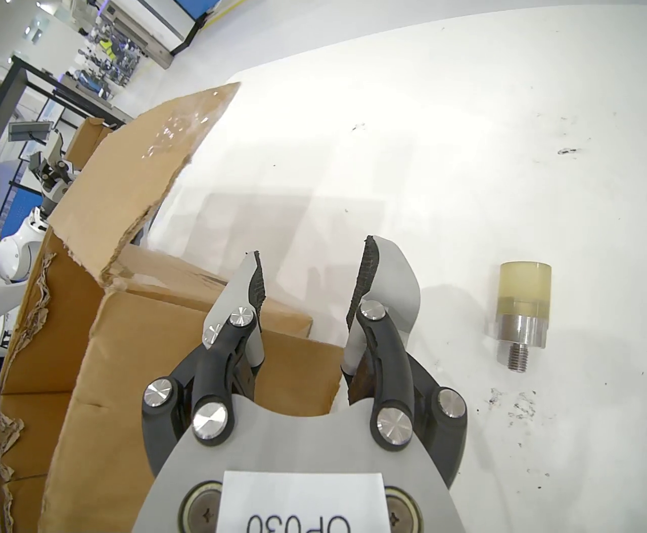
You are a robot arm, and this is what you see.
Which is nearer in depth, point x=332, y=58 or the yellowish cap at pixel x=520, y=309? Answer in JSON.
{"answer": "yellowish cap at pixel x=520, y=309"}
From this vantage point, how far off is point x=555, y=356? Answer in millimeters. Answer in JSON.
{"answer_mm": 125}
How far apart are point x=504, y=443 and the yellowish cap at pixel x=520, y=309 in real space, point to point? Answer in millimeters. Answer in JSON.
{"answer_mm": 78}
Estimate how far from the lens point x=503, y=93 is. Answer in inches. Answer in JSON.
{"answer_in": 7.0}
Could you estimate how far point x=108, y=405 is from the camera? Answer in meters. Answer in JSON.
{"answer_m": 0.091}
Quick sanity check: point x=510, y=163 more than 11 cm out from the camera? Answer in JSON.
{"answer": true}
